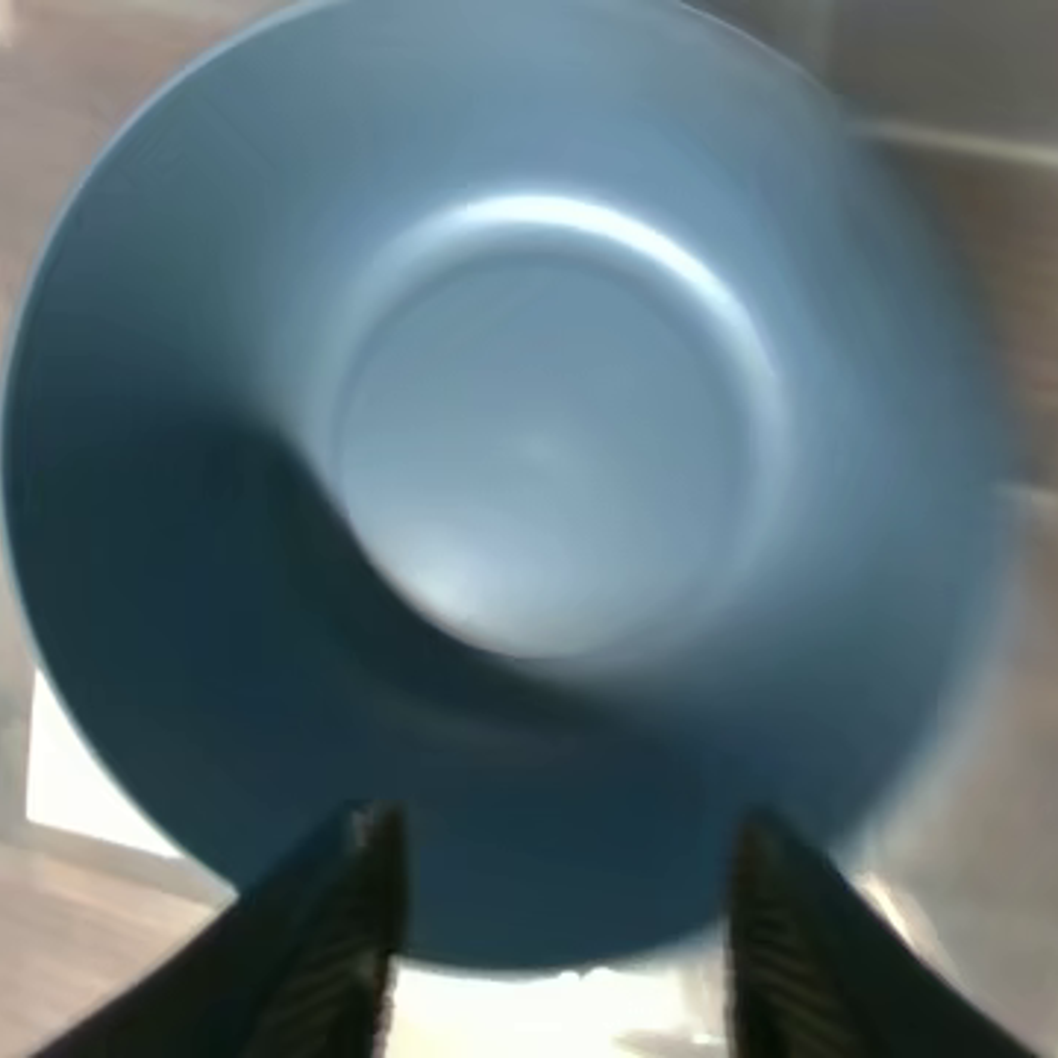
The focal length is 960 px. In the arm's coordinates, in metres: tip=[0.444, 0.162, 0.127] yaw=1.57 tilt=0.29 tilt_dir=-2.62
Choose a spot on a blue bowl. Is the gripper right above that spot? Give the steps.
Blue bowl: pixel (506, 454)
Where the gripper would land: (637, 581)
Error right in the picture ≈ -0.031 m
Error up in the picture ≈ 0.029 m
Picture right, in the arm's axes = (cos(yaw), sin(yaw)) = (cos(1.57), sin(1.57)) = (0.001, 1.000)
Picture up, in the arm's axes = (-sin(yaw), cos(yaw)) = (-1.000, 0.001)
Move = error right × picture right + error up × picture up = -0.031 × (0.001, 1.000) + 0.029 × (-1.000, 0.001) = (-0.029, -0.031) m
Goal = tip + move = (0.444, 0.162) + (-0.029, -0.031) = (0.415, 0.131) m
Distance to move = √((-0.029)² + (-0.031)²) = 0.042 m
Lined up (within 0.02 m)? 0.042 ≥ 0.02, so no
